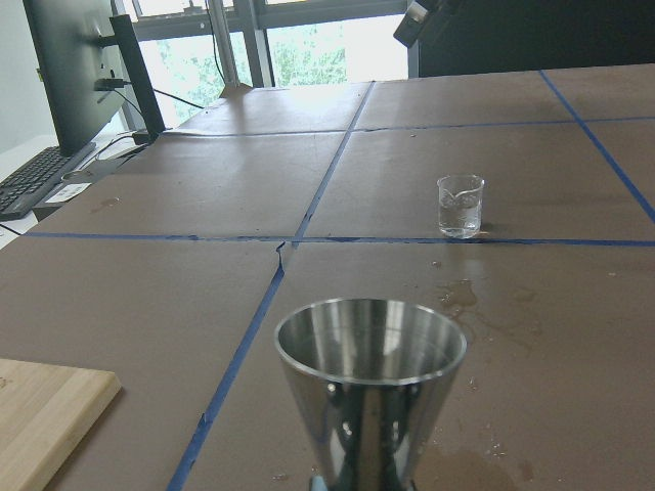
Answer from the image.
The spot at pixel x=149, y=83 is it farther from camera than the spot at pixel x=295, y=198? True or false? true
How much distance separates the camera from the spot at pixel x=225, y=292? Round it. ~49 cm
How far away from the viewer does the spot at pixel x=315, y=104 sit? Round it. ~109 cm
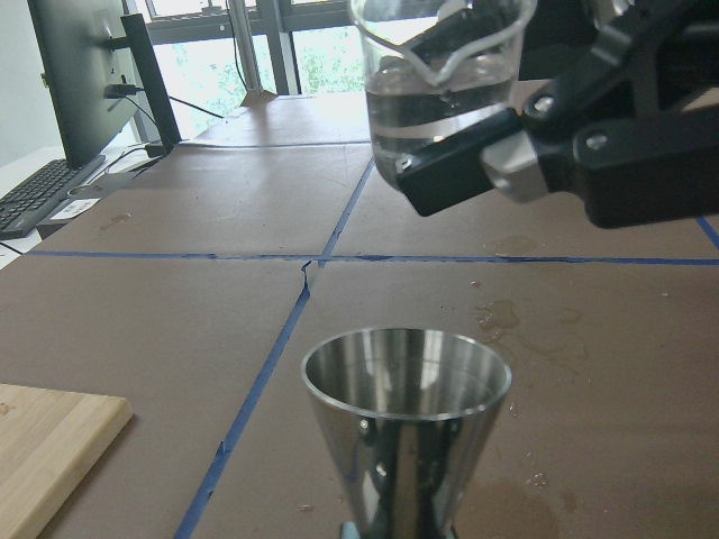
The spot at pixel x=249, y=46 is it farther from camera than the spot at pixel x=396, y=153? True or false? true
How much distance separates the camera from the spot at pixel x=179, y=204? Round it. ~76 cm
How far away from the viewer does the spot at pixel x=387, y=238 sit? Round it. ~60 cm
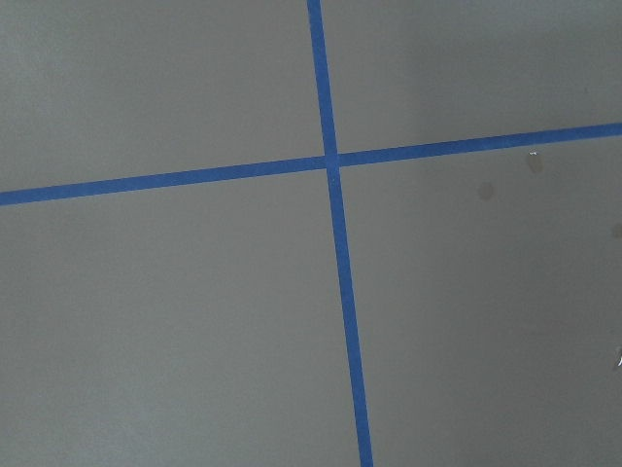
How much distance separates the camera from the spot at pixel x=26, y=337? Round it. ~34 cm
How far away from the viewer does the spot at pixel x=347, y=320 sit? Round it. ~35 cm
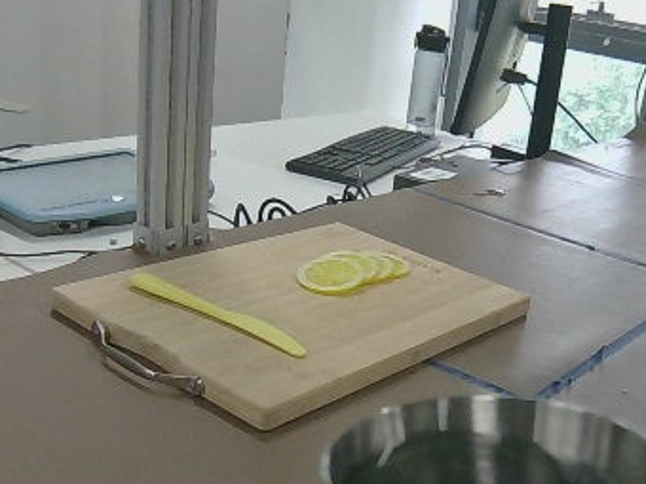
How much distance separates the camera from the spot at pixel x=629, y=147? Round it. ~159 cm
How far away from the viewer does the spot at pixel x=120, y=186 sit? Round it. ~127 cm
